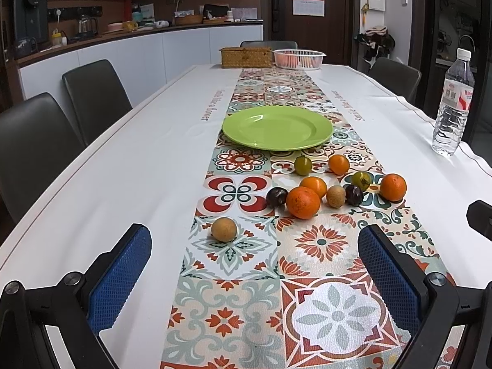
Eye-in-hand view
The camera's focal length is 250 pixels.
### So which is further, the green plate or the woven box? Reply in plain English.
The woven box is the more distant one.

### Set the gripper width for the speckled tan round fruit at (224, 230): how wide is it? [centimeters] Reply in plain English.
Probably around 2.7 cm.

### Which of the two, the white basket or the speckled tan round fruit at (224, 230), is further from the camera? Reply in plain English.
My answer is the white basket.

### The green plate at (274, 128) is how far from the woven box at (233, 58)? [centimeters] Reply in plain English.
Roughly 79.5 cm in a straight line.

